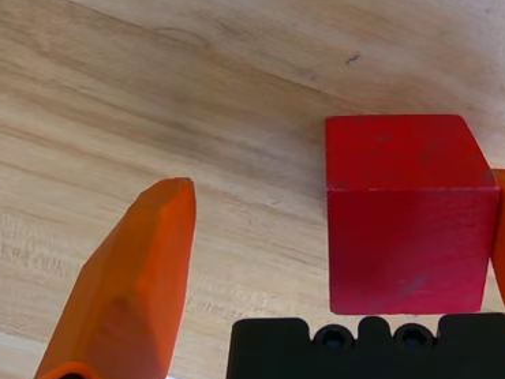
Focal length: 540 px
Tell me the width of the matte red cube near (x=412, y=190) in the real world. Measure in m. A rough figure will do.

It's about 0.04 meters across.

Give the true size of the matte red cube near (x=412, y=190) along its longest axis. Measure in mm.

Around 54 millimeters long.

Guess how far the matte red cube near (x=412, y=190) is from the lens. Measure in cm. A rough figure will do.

Maybe 12 centimeters.

